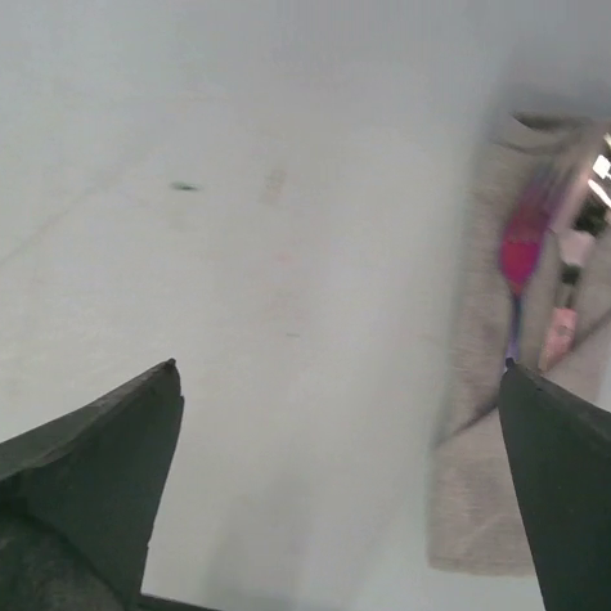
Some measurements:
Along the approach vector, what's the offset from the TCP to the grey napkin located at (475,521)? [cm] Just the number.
2.4
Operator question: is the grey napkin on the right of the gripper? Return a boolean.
true
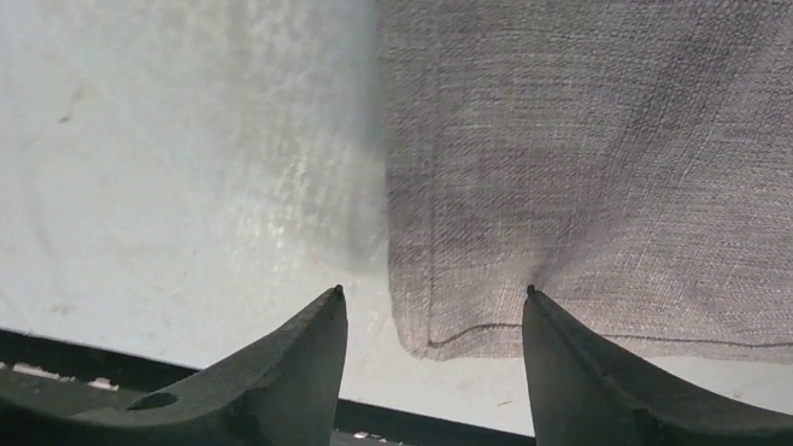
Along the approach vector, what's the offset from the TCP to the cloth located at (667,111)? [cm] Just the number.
1.1
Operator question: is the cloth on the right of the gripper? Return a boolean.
true
